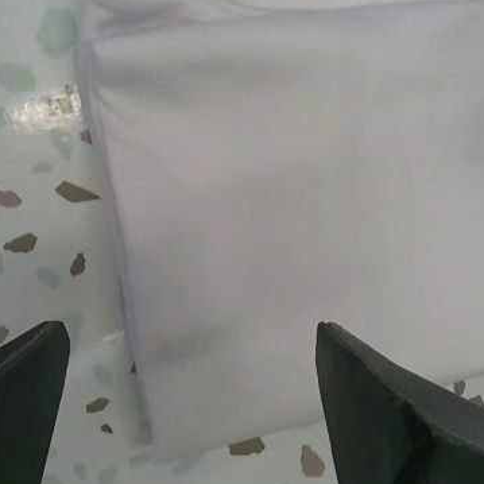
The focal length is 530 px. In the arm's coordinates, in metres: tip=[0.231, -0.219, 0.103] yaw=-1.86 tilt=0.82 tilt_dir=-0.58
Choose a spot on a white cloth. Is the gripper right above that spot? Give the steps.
White cloth: at (313, 155)
Going straight down, the gripper lands at: (143, 294)
Offset right in the image ~ 0.078 m
Offset up in the image ~ 0.061 m
Image right, in the arm's axes = (cos(yaw), sin(yaw)) = (cos(-1.86), sin(-1.86)) = (-0.285, -0.958)
Image up, in the arm's axes = (-sin(yaw), cos(yaw)) = (0.958, -0.285)
Move = offset right * image right + offset up * image up = 0.078 * (-0.285, -0.958) + 0.061 * (0.958, -0.285) = (0.036, -0.092) m
New position = tip + move = (0.231, -0.219) + (0.036, -0.092) = (0.267, -0.311) m
Distance to move = sqrt(0.036**2 + (-0.092)**2) = 0.099 m
Lined up (within 0.02 m)? 0.099 >= 0.02, so no
